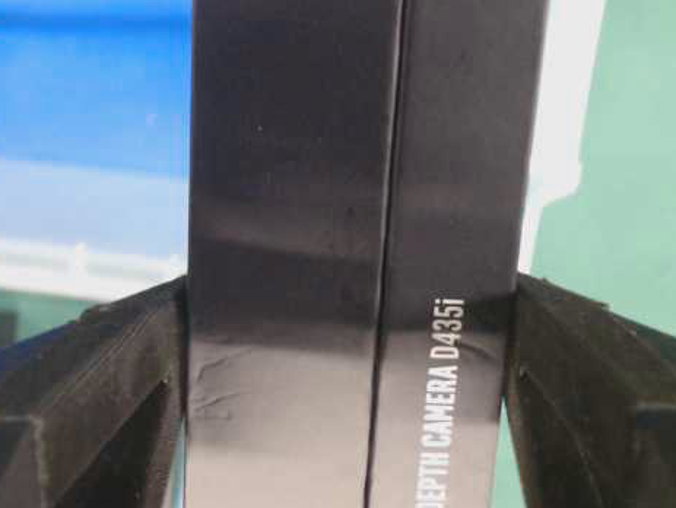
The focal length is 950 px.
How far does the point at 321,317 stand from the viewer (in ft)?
0.478

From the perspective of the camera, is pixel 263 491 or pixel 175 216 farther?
pixel 175 216

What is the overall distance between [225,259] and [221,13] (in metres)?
0.036

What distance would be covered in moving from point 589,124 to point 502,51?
332 millimetres

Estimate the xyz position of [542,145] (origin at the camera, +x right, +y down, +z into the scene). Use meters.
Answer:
(0.063, -0.033, 0.292)

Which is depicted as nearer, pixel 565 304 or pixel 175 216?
pixel 565 304

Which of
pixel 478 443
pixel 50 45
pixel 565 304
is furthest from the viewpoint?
pixel 50 45

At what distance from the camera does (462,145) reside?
0.140 metres

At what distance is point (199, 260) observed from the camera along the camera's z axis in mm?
143

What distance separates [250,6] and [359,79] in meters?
0.018

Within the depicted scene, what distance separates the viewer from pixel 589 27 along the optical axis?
11.51 inches

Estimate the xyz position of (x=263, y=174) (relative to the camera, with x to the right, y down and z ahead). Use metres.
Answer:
(-0.011, -0.012, 0.139)

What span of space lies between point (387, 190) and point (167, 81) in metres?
0.304

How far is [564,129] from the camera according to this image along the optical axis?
11.61 inches

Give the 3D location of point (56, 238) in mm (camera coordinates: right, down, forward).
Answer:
(-135, -7, 455)

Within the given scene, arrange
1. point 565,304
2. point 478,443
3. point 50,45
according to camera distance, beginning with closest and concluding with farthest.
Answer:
point 565,304 → point 478,443 → point 50,45

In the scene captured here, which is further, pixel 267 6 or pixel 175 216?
pixel 175 216

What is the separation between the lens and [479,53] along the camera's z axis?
0.136 meters

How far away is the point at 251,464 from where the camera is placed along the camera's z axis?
15.3 cm

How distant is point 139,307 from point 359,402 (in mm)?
39

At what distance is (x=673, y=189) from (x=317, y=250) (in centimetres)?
35.7

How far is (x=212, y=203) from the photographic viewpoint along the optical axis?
14.1 centimetres

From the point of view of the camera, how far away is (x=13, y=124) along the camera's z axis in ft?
1.413
